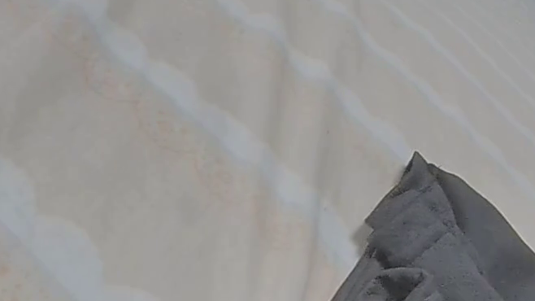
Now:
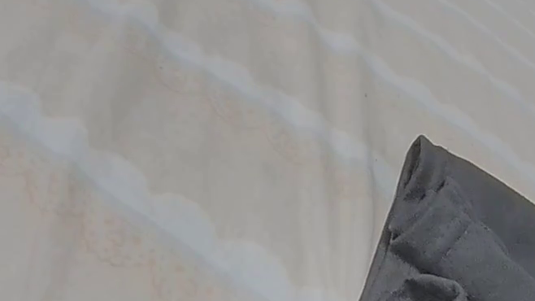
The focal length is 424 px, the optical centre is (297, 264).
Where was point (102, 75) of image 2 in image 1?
[22, 64]
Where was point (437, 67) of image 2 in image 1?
[417, 113]
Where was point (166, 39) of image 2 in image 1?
[109, 35]
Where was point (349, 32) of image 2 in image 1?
[324, 60]
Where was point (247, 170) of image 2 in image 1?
[161, 201]
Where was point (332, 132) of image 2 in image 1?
[277, 168]
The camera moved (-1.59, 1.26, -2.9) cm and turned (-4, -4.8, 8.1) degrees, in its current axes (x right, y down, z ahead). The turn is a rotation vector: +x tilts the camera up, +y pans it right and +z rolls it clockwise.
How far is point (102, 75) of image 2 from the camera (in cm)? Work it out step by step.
Match in image 1: (22, 64)
Lens distortion: too large to triangulate
Estimated depth ≈ 15.9 cm
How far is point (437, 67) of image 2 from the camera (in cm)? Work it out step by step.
Match in image 1: (417, 113)
Lens distortion: too large to triangulate
Estimated depth ≈ 24.7 cm
